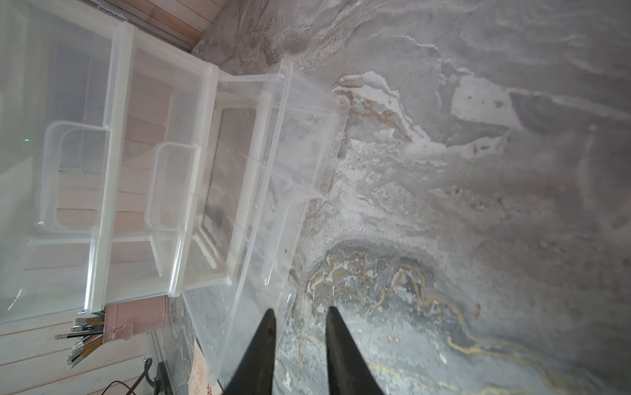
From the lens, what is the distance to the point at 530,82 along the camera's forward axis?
10.0cm

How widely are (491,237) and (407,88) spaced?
0.093 meters

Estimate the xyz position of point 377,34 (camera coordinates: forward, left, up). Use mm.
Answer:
(162, -55, 109)

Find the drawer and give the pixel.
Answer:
(299, 147)

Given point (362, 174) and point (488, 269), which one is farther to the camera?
point (362, 174)

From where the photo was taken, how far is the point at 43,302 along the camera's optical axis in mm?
173

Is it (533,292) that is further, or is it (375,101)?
(375,101)

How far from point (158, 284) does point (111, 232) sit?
2.71 inches

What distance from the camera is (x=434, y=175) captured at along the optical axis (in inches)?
4.96

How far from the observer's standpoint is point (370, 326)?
0.485 ft

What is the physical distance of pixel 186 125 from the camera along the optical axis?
21.6 cm

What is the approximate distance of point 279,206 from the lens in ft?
0.767

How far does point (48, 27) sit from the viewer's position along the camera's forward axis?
6.02 inches

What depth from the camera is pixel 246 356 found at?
0.069 metres

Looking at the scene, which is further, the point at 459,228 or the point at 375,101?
the point at 375,101

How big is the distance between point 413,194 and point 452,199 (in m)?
0.020

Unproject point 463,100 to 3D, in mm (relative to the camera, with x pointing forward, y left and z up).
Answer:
(118, -87, 47)

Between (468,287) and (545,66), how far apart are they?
10.0 cm
